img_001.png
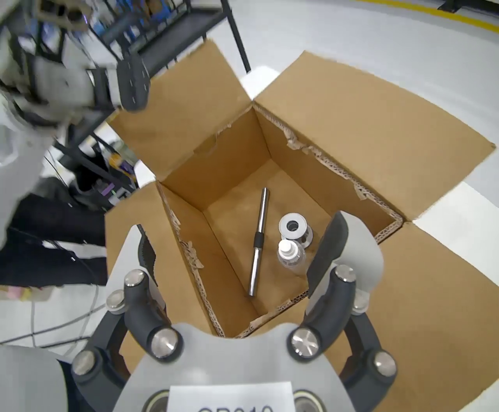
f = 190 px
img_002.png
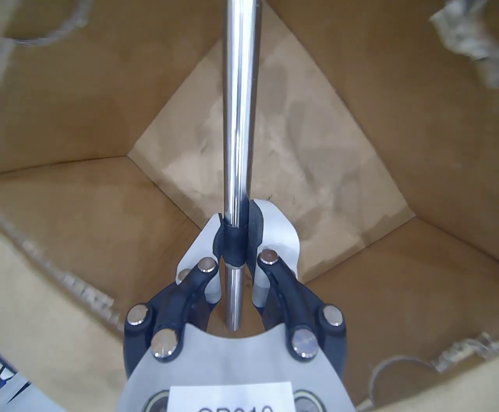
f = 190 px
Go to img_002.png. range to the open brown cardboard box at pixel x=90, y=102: 0.13 m
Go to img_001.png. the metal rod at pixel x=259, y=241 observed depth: 0.38 m
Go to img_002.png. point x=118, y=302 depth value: 0.12 m
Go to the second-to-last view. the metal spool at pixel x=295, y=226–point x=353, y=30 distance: 2.09 m
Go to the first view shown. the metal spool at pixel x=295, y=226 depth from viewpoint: 0.32 m
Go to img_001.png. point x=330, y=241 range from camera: 0.09 m
